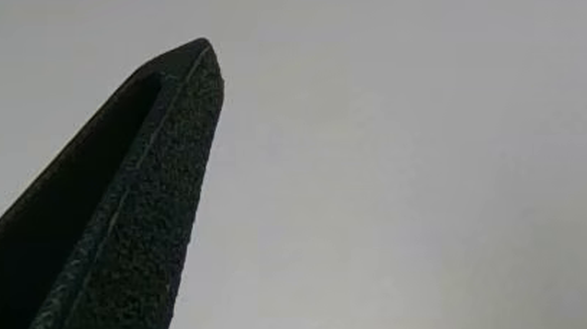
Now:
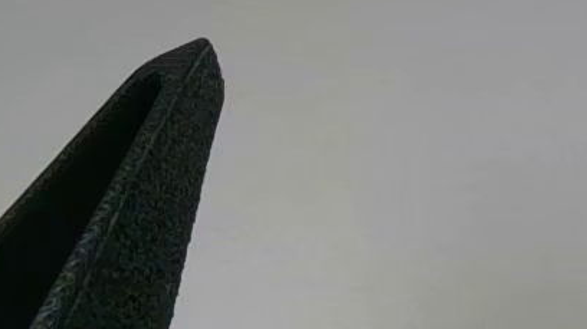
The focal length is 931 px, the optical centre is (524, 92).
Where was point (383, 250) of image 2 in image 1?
[428, 162]
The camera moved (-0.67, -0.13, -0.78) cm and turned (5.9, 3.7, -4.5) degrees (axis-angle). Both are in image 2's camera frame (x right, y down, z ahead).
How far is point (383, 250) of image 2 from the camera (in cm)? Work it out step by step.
Match in image 1: (428, 162)
Lens distortion: small
With the camera's turn undone = (428, 162) rotated by (-5.9, -3.7, 4.5) degrees = (356, 250)
Parallax in x = 356 − 383 = -27 px
Pixels from centre = 356 − 524 = -168 px
Depth = (focal length × move right − pixels from centre × move ahead) / parallax = (931 × (-0.67) − (-168) × (-0.78)) / (-27) = (-623.77 − 131.04) / (-27) = -754.81 / (-27) = 28.0 cm
